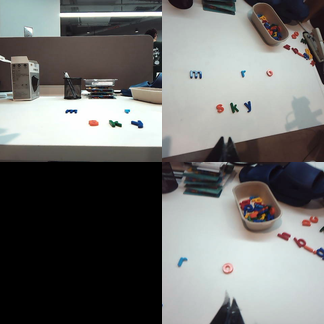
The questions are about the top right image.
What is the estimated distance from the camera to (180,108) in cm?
41.4

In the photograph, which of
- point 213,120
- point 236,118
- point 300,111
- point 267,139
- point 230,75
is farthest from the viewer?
point 267,139

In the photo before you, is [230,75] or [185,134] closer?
[185,134]

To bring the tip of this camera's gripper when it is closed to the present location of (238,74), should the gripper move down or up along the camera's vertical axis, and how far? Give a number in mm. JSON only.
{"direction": "up", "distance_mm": 61}

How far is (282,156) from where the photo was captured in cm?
128.6

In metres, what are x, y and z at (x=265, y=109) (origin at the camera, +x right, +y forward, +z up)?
(0.076, 0.522, -0.098)

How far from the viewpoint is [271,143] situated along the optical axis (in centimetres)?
129.3

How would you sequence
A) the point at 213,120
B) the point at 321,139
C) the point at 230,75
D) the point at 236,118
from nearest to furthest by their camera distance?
the point at 213,120
the point at 236,118
the point at 230,75
the point at 321,139

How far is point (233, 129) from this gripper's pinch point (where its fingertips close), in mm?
372

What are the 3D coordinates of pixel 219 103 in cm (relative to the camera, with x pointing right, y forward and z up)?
(-7.2, 46.4, -6.7)

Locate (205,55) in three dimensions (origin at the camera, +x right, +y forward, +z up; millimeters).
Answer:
(-124, 507, 84)

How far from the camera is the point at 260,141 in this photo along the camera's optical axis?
4.139 ft

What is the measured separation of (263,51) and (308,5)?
1.171 feet

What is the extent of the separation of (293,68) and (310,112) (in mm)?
191

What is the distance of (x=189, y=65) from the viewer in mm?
471

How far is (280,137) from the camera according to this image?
135.0 cm

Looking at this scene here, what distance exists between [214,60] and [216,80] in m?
0.073

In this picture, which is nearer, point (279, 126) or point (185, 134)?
point (185, 134)

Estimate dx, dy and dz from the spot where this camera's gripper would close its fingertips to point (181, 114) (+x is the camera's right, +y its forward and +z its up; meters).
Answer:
(-0.154, 0.315, -0.053)

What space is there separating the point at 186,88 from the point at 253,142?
958mm

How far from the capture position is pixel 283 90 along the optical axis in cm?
58.8

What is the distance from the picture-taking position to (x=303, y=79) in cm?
65.7

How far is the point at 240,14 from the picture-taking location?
2.127 ft

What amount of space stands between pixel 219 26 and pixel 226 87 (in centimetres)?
24.7

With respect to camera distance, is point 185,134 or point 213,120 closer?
point 185,134

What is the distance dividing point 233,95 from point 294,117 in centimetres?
24.3

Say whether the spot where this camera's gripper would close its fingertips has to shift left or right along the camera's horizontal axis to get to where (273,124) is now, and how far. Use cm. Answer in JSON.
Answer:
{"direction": "right", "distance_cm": 11.3}
